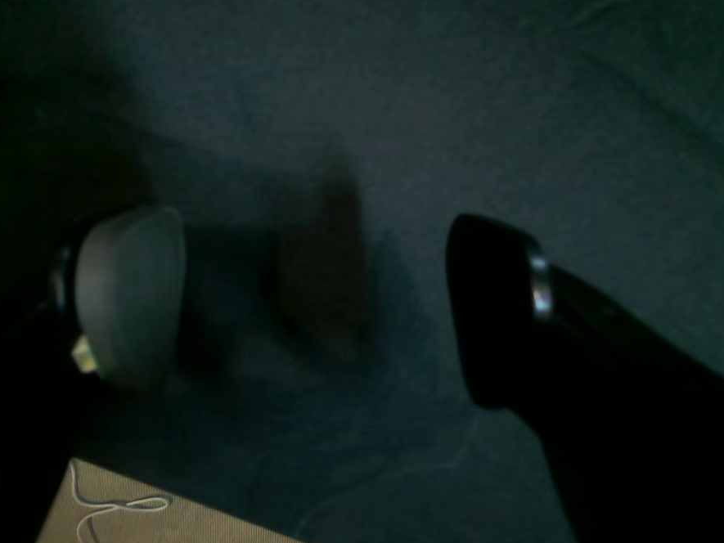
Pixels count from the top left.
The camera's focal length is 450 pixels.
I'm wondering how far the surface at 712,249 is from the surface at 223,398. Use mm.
I get 199 mm.
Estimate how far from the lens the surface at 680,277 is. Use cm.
18.8 cm, roughly.
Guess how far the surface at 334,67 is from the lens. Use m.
Depth: 0.149 m.
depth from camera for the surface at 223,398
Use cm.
About 17.6 cm.
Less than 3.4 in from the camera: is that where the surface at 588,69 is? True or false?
false
